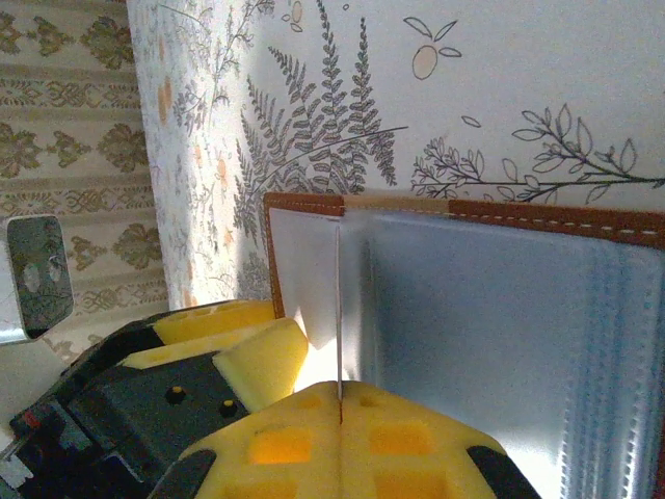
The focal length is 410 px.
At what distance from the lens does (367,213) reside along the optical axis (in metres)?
0.124

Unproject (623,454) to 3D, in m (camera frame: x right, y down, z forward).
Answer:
(0.053, 0.037, 0.073)

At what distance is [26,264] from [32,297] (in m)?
0.012

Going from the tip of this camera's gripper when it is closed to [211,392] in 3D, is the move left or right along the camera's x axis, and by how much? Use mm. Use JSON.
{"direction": "left", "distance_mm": 41}

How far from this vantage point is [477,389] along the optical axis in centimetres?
9.9

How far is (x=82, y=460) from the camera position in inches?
5.24

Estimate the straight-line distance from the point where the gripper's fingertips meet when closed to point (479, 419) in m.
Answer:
0.036

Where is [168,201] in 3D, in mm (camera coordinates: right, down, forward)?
(-181, -52, 439)

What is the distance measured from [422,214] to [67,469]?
140 millimetres

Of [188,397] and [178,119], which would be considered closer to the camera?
[188,397]

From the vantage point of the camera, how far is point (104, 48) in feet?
1.804

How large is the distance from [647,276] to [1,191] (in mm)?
653

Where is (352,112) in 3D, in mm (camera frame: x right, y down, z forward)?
(5, -43, 128)

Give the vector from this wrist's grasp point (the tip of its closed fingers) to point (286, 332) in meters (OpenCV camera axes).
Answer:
(-0.020, -0.004, 0.061)

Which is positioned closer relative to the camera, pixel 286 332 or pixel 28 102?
pixel 286 332

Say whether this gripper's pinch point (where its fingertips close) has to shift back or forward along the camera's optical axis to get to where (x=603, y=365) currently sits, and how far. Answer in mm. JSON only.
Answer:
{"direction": "back", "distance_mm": 20}

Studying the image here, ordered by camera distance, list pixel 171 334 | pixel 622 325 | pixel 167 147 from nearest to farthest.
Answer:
pixel 622 325
pixel 171 334
pixel 167 147

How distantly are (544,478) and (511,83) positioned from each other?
0.085 m

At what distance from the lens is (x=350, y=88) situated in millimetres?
127

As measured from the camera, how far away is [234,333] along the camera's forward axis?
0.152 meters

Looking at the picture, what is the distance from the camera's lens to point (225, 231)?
0.267 m

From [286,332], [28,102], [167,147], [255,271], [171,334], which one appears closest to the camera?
[286,332]

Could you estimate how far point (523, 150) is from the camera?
3.18 inches

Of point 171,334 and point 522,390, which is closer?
point 522,390

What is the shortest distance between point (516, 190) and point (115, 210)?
0.606 metres

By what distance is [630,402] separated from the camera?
2.79 inches

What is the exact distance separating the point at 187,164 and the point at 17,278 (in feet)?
0.713
